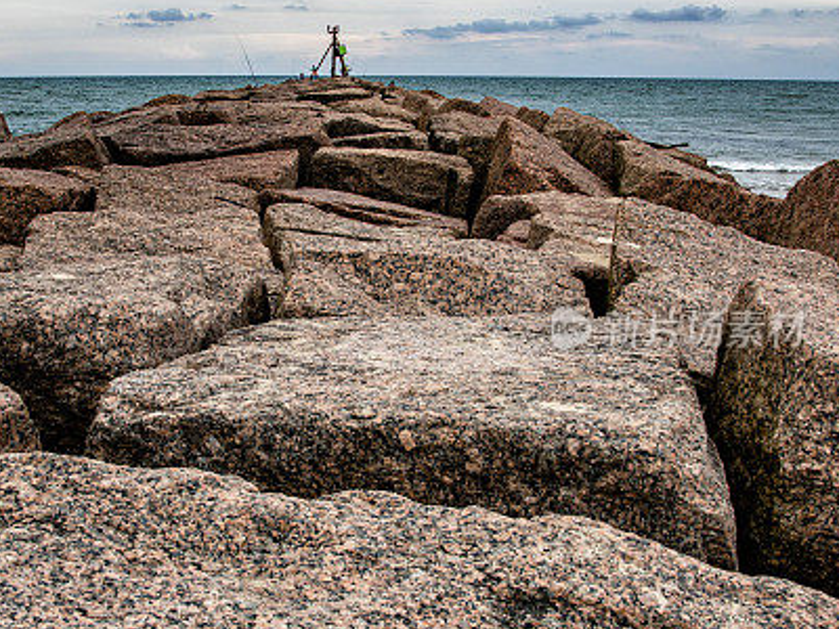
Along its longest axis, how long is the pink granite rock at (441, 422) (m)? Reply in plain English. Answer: The span of the pink granite rock at (441, 422) along its longest direction is 1.750 metres.
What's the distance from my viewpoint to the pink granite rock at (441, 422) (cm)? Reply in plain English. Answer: The pink granite rock at (441, 422) lies at roughly 313.8 centimetres from the camera.
